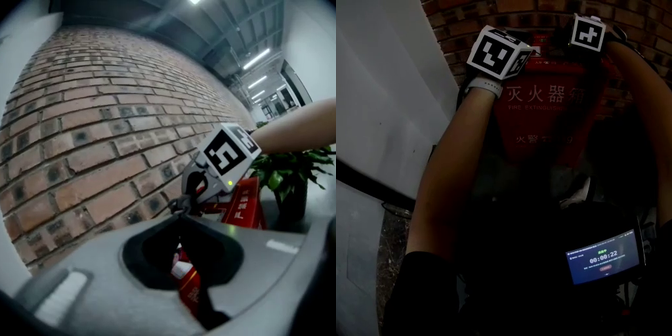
depth to the brick wall at pixel [92, 131] - 21.9 cm
pixel [220, 114] camera range - 81.8 cm
distance camera to pixel [183, 144] - 38.5 cm
pixel [134, 123] or pixel [218, 90] nearer camera - pixel [134, 123]
pixel [238, 122] observed depth - 123.6 cm
